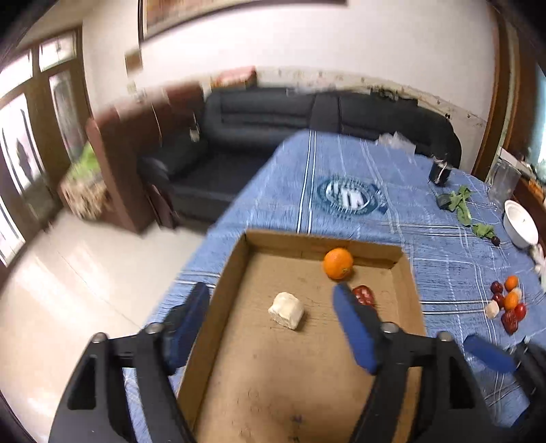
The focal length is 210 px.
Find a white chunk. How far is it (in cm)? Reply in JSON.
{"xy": [286, 310], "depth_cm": 18.2}
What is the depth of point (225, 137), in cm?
129.9
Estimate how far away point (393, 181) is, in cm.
41.0
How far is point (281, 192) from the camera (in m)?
0.362
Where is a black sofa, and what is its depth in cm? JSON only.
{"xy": [307, 112], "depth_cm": 112.3}
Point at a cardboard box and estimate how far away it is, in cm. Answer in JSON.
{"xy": [235, 273], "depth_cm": 22.4}
